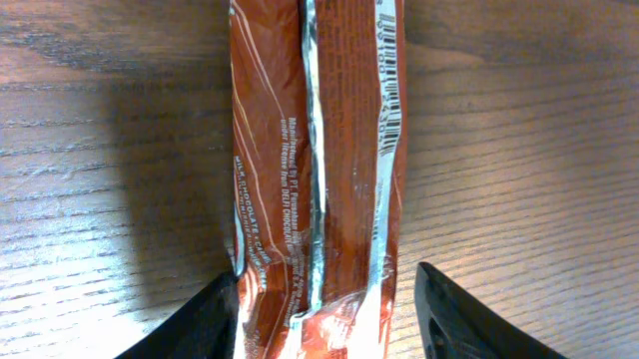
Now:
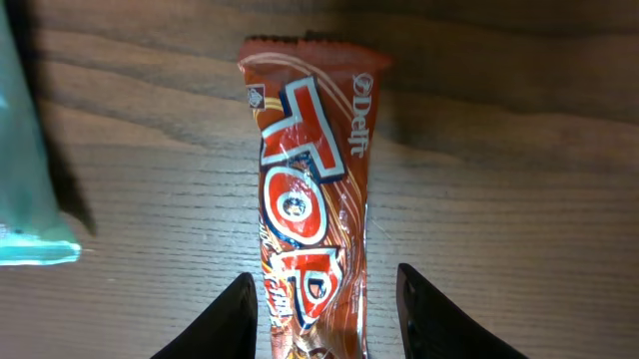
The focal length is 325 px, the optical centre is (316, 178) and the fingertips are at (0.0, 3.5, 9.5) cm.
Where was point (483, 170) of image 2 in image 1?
[504, 69]
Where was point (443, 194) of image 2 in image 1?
[467, 107]
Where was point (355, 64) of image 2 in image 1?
out of view
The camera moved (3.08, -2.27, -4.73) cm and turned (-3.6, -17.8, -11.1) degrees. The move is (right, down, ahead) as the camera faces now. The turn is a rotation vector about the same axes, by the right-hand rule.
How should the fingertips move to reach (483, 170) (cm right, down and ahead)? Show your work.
Same point in image 1: (504, 69)
Lens distortion: small
Without the rotation = (504, 69) rotated by (3.6, 17.8, 11.1) degrees = (712, 71)
Shift in x = 712 - 483 = 229 px
Pixels from centre = 712 - 316 = 396 px
Depth = (focal length * move right - pixels from centre * move ahead) / shift = (325 * 3.08 - 396 * (-4.73)) / 229 = (1001 - (-1873.08)) / 229 = 2874.08 / 229 = 12.6 cm
Right of the camera = (x - centre x) * depth / focal length = (483 - 316) * 12.6 / 325 = 6.5 cm
Down from the camera = (y - centre y) * depth / focal length = (170 - 178) * 12.6 / 325 = -0.3 cm
Offset = (right, down, depth) - fingertips = (6.5, -0.3, 12.6) - (0.0, 3.5, 9.5) = (6.5, -3.8, 3.1) cm
Between the fingers? no
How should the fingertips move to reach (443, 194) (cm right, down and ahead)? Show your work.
Same point in image 1: (467, 107)
Lens distortion: small
Without the rotation = (467, 107) rotated by (3.6, 17.8, 11.1) degrees = (637, 115)
Shift in x = 637 - 443 = 194 px
Pixels from centre = 637 - 316 = 321 px
Depth = (focal length * move right - pixels from centre * move ahead) / shift = (325 * 3.08 - 321 * (-4.73)) / 194 = (1001 - (-1518.33)) / 194 = 2519.33 / 194 = 13.0 cm
Right of the camera = (x - centre x) * depth / focal length = (443 - 316) * 13.0 / 325 = 5.1 cm
Down from the camera = (y - centre y) * depth / focal length = (194 - 178) * 13.0 / 325 = 0.6 cm
Offset = (right, down, depth) - fingertips = (5.1, 0.6, 13.0) - (0.0, 3.5, 9.5) = (5.1, -2.9, 3.5) cm
Between the fingers? no
